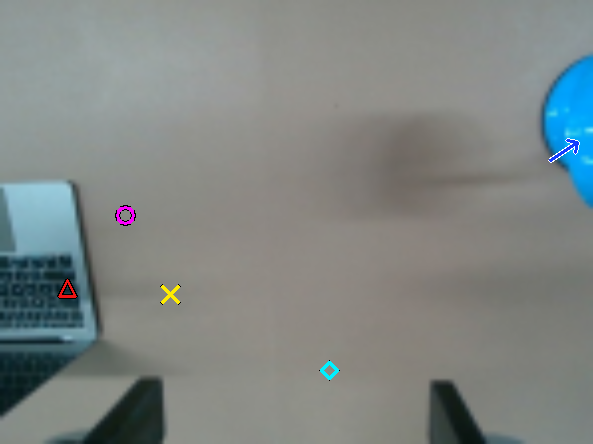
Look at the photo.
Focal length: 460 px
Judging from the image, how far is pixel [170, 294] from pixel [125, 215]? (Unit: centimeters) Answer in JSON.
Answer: {"result_cm": 11.5}
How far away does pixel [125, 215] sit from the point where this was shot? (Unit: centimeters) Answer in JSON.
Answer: {"result_cm": 58.4}
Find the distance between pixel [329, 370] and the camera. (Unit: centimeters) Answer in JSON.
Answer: {"result_cm": 60.6}
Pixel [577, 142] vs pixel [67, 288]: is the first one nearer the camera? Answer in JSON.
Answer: {"result": true}
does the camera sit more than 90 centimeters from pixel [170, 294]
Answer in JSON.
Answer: {"result": false}
